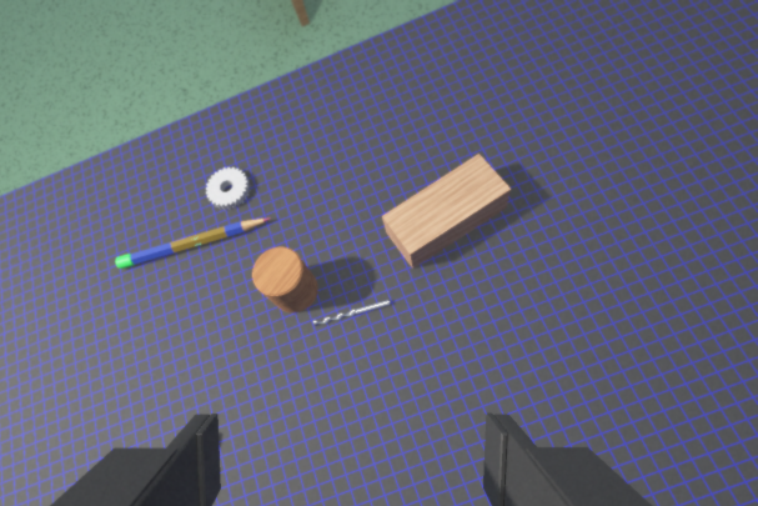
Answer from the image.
Gripper needs to face the block at [446, 210]. What's the shift across and up/down, in inches?
=> For a straight-on approach to the block at [446, 210], shift the end effector 2.7 inches right and 3.2 inches up.
Whether the gear is to the gripper's right. Return a boolean.
=> false
Let me know the depth of the cylinder. Answer in inches.
=> The distance from the camera to the cylinder is 13.4 inches.
